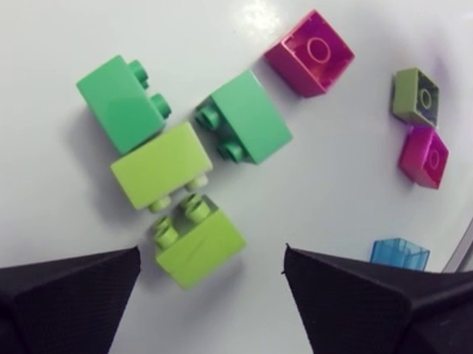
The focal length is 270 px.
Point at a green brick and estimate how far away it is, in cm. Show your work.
Pixel: (237, 114)
Opposite edges: (219, 89), (267, 157)
Size in pixels = √((267 − 219)² + (157 − 89)²) = 83 px
Physical size ≈ 3.0 cm
Distance = focal length × physical size / size in pixels = 270 × 3.0 / 83 = 9.8 cm
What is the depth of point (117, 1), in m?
0.103
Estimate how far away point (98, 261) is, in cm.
7.5
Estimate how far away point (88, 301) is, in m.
0.067
